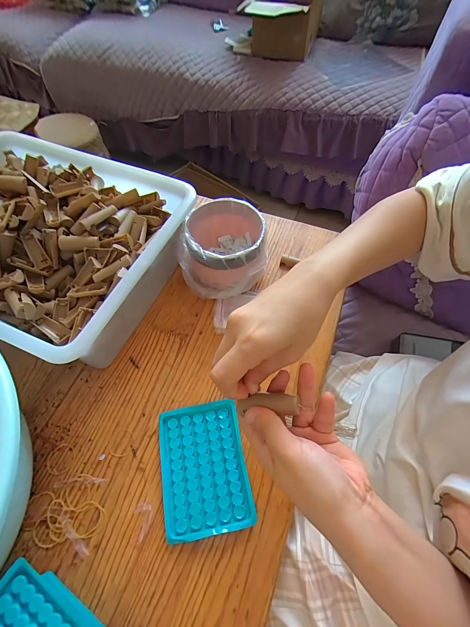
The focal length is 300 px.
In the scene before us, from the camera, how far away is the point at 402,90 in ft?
2.871

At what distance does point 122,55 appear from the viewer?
108.9cm

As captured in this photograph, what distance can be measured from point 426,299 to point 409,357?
0.406ft

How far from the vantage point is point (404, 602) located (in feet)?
0.617

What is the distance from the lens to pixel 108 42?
107.7 cm

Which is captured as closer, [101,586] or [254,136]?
[101,586]

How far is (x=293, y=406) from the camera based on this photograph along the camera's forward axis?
0.239 meters

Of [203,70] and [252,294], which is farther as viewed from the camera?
[203,70]

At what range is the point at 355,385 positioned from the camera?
17.14 inches

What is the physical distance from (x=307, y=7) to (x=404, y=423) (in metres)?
1.110

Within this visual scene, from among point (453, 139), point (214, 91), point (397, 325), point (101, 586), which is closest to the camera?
point (101, 586)

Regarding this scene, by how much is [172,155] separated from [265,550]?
1390 mm

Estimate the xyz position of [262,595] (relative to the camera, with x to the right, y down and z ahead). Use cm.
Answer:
(2.7, 27.6, 29.1)

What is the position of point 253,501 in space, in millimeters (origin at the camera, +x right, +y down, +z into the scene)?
(20, 205, 325)

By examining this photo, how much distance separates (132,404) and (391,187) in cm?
45.9

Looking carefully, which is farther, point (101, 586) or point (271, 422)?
point (101, 586)

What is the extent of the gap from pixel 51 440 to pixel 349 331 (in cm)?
48.2

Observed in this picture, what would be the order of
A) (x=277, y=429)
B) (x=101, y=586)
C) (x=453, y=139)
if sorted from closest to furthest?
1. (x=277, y=429)
2. (x=101, y=586)
3. (x=453, y=139)

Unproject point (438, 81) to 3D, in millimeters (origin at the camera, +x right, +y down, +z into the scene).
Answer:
(285, -325, 416)

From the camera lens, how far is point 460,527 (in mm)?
208

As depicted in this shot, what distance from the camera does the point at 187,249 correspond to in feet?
1.327

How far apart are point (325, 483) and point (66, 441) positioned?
1.011 feet

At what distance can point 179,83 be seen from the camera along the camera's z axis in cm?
104.2
